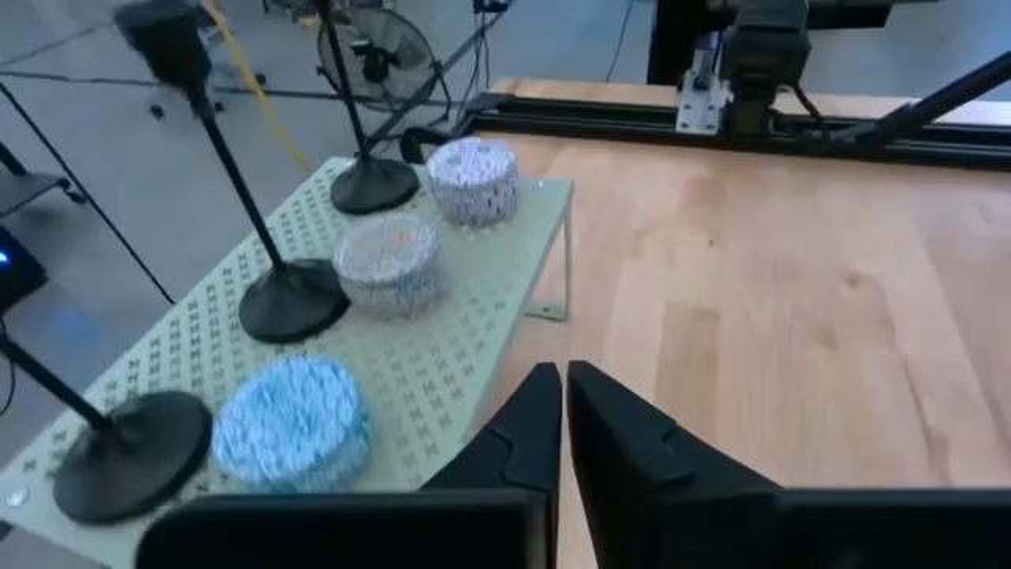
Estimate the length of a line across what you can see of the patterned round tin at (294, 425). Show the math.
Physical size ≈ 6.4 cm
Edge pixels: (215, 425), (370, 425)
Size in pixels = 370 - 215 = 155 px
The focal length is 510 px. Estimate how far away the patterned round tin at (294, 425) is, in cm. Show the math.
Depth = focal length * physical size / size in pixels = 510 * 6.4 / 155 = 21.1 cm
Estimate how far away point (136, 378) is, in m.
0.288
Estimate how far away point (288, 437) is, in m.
0.205
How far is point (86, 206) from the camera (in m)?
2.322
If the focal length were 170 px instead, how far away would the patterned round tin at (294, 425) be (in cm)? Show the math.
Depth = focal length * physical size / size in pixels = 170 * 6.4 / 155 = 7.0 cm
